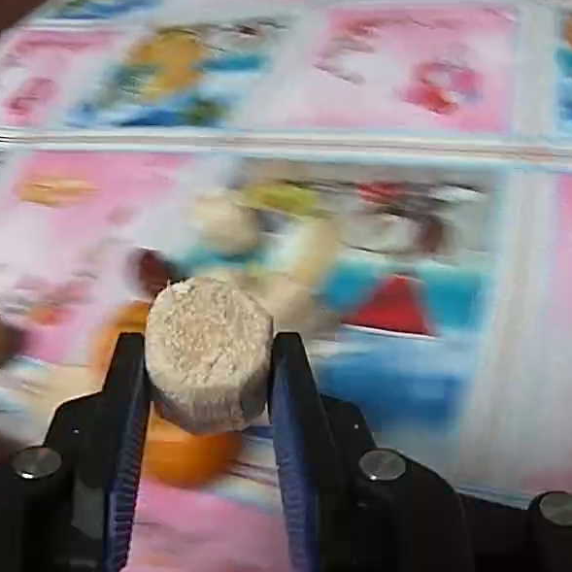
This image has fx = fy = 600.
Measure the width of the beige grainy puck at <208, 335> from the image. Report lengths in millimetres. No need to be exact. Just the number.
23
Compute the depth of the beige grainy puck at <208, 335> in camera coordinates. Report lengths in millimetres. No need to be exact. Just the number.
109
